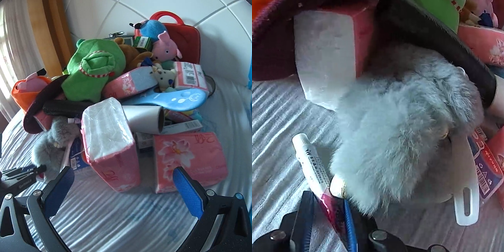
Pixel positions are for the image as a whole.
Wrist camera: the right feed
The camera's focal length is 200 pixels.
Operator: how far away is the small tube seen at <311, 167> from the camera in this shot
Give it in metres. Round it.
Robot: 0.12 meters
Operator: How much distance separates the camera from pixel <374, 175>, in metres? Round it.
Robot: 0.09 meters
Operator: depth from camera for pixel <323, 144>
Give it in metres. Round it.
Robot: 0.14 meters
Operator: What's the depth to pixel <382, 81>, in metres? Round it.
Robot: 0.12 meters
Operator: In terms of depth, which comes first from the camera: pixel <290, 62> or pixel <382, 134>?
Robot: pixel <382, 134>
